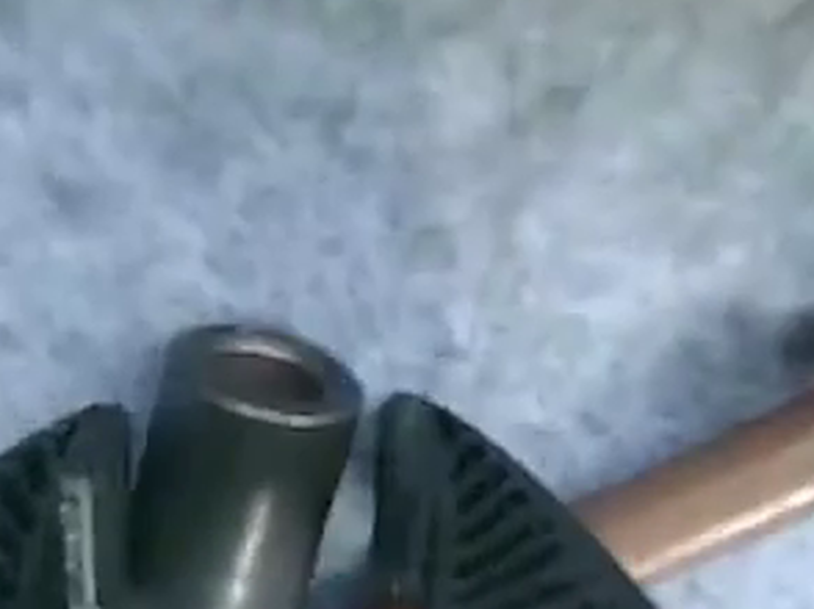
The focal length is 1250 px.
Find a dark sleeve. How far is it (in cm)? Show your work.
Pixel: (217, 543)
Edge pixels: (125, 496), (317, 558)
Size in pixels = √((317 − 125)² + (558 − 496)²) = 202 px
True size ≈ 1.8 cm
Distance = focal length × true size ÷ size in pixels = 1250 × 1.8 ÷ 202 = 11.1 cm
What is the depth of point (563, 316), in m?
0.114
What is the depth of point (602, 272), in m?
0.112
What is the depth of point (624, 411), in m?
0.117
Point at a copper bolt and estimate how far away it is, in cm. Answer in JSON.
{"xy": [721, 494], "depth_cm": 11.4}
